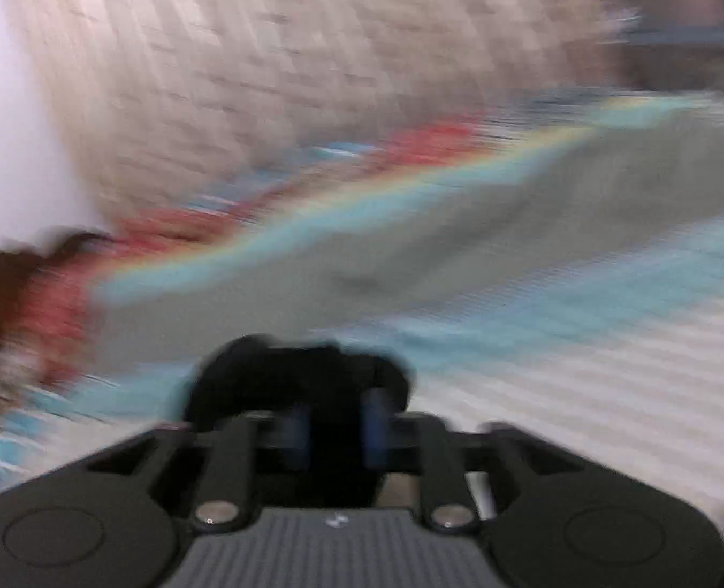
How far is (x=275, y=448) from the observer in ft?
0.271

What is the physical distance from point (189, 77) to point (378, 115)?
620 mm

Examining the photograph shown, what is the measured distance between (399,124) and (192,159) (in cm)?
69.3

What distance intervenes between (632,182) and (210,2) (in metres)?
1.194

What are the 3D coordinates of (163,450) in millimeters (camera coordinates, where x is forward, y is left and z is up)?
(69, 41, -32)

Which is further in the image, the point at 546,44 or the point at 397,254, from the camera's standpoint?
the point at 546,44

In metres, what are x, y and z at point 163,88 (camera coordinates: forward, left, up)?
(1.060, 0.646, 0.688)

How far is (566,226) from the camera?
0.383 metres

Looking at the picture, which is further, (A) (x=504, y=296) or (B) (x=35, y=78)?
(B) (x=35, y=78)

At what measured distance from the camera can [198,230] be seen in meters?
1.029

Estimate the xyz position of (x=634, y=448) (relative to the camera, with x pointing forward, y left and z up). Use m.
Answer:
(0.206, -0.187, -0.103)

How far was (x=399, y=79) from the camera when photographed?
0.993m

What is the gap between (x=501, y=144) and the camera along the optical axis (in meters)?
0.568

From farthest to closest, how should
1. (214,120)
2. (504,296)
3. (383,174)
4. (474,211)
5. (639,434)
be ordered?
(214,120)
(383,174)
(474,211)
(504,296)
(639,434)

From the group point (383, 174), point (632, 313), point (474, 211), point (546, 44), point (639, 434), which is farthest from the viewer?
point (546, 44)

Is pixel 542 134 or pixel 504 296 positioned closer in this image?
pixel 504 296

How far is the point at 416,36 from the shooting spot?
912 millimetres

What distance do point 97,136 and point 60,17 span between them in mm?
546

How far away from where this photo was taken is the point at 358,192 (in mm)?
650

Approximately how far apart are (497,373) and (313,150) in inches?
38.86

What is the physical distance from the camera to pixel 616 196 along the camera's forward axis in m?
0.363

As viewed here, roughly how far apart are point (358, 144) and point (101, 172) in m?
1.013

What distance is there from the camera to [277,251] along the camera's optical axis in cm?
65.3
